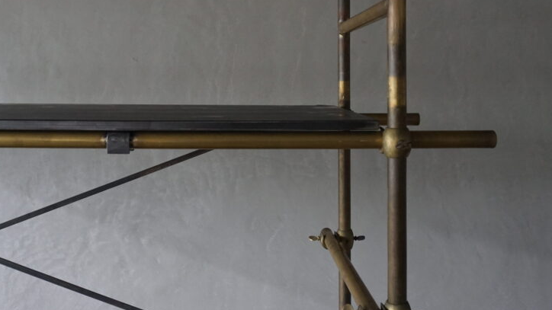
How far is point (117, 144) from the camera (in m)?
0.900
